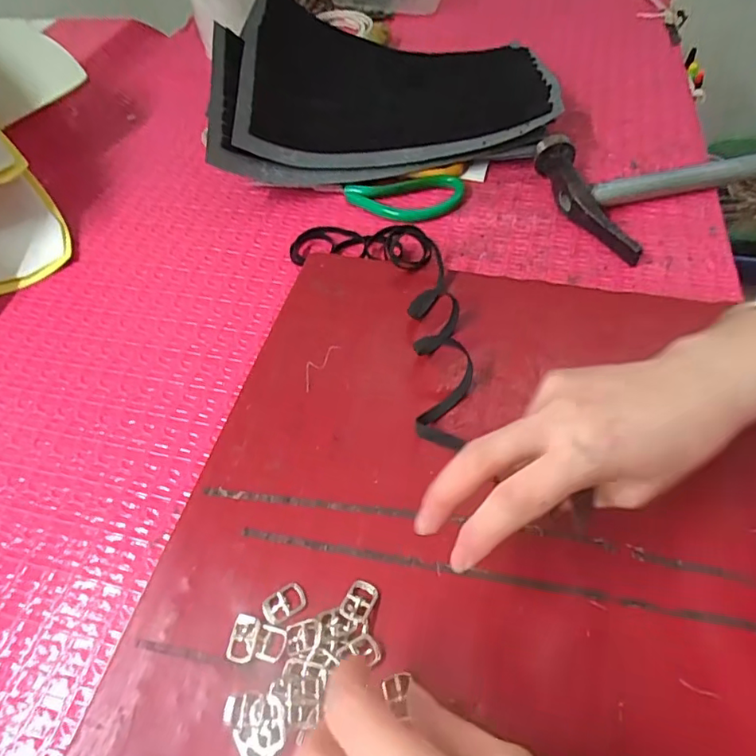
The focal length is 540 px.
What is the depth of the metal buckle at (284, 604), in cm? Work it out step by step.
Endpoints: (264, 617), (304, 591)
Physical size ~ 2.3 cm
Size in the image = sqrt((304 - 264)**2 + (617 - 591)**2) = 48 px
Distance from the camera = focal length * physical size / size in the image = 540 * 2.3 / 48 = 25.9 cm
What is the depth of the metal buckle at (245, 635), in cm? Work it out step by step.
Endpoints: (250, 615), (237, 664)
Physical size ~ 2.4 cm
Size in the image = sqrt((250 - 237)**2 + (664 - 615)**2) = 51 px
Distance from the camera = focal length * physical size / size in the image = 540 * 2.4 / 51 = 25.4 cm
